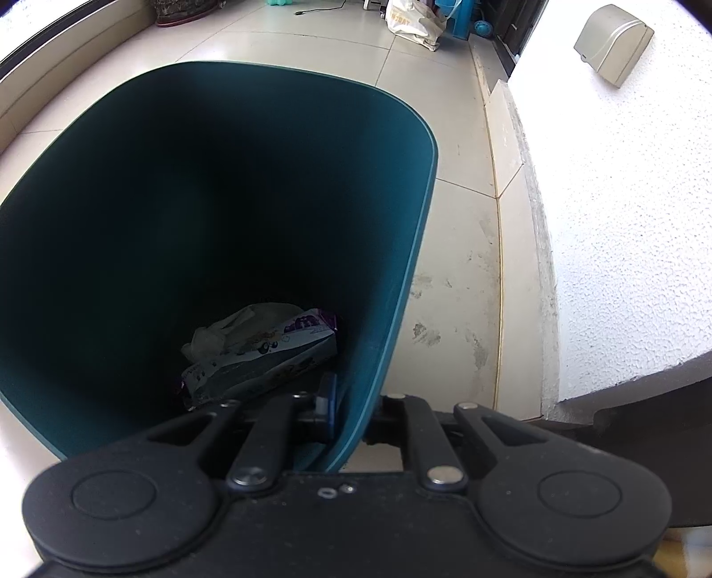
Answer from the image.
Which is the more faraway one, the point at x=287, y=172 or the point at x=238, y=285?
The point at x=238, y=285
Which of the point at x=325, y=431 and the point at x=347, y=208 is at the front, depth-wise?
The point at x=325, y=431
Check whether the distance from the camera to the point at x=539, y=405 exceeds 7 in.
Yes
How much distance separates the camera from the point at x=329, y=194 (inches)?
8.4 in
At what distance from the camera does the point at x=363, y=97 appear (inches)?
6.0 in
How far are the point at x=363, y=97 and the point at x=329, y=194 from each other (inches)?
2.9 in
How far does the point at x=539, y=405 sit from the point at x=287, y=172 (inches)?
13.6 in
